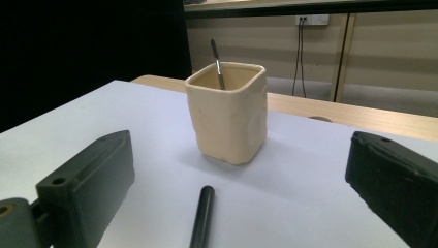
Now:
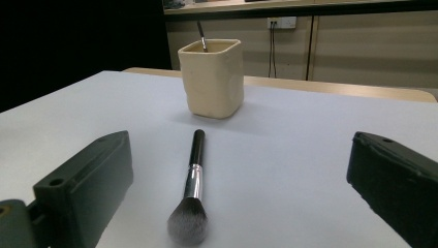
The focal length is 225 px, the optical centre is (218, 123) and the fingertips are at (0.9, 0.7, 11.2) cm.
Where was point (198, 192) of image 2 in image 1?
out of view
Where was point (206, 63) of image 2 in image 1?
[218, 102]
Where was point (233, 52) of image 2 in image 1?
[256, 86]
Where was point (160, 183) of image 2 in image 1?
out of view
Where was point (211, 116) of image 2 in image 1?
[225, 160]
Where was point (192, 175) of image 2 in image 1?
out of view
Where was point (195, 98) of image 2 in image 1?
[206, 140]
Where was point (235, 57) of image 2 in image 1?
[257, 93]
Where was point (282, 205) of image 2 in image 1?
out of view
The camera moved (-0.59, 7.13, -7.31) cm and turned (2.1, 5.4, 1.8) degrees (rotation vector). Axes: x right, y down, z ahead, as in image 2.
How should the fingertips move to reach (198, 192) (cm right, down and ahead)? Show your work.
Match in image 1: out of view, so can't triangulate
Depth by eye ≈ 22.3 cm
Right of the camera = (x - centre x) · depth / focal length = (198 - 218) · 22.3 / 225 = -2.0 cm
Down from the camera = (y - centre y) · depth / focal length = (192 - 123) · 22.3 / 225 = 6.8 cm
Offset = (right, down, depth) - fingertips = (-2.0, 6.8, 22.3) - (0.9, 0.7, 11.2) = (-2.9, 6.1, 11.1) cm
If I closed now, would that point be between the fingertips? no
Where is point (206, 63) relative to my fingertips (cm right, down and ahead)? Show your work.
Match in image 1: (218, 102)
Lens distortion: small
Without the rotation = (218, 102) rotated by (-2.1, -5.4, -1.8) degrees = (196, 111)
Disparity in y = 111 - 63 = 48 px
Pixels from centre = 111 - 123 = -12 px
Depth = (focal length · move down - pixels from centre · move ahead) / disparity = (225 · 7.13 - (-12) · (-7.31)) / 48 = (1604.25 - 87.72) / 48 = 1516.53 / 48 = 31.6 cm
Right of the camera = (x - centre x) · depth / focal length = (206 - 218) · 31.6 / 225 = -1.7 cm
Down from the camera = (y - centre y) · depth / focal length = (63 - 123) · 31.6 / 225 = -8.4 cm
Offset = (right, down, depth) - fingertips = (-1.7, -8.4, 31.6) - (0.9, 0.7, 11.2) = (-2.6, -9.1, 20.4) cm
If I closed now, would that point be between the fingertips? no
